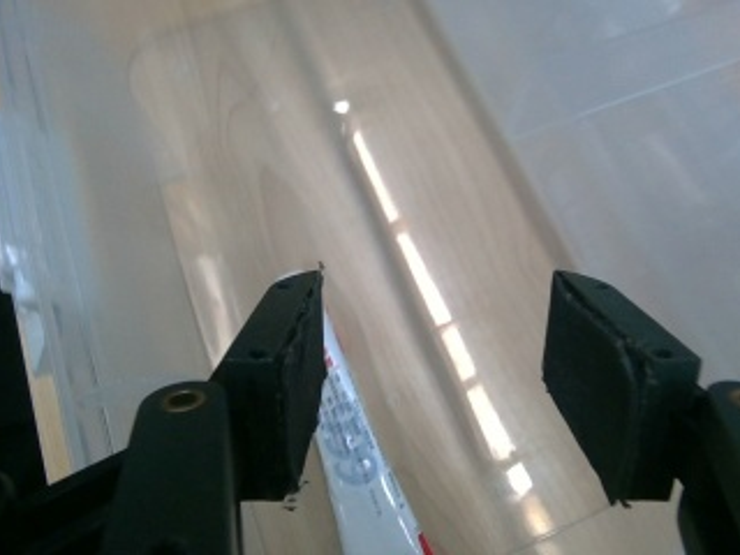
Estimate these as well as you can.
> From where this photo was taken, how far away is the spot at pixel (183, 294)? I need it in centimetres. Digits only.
23.0
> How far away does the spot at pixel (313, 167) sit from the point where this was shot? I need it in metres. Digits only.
0.249
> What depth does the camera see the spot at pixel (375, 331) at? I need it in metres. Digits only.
0.222
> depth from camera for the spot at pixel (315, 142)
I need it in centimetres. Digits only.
25.4
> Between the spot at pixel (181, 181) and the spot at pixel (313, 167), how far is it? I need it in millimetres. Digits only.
64
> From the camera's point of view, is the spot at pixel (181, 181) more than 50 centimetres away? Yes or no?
no
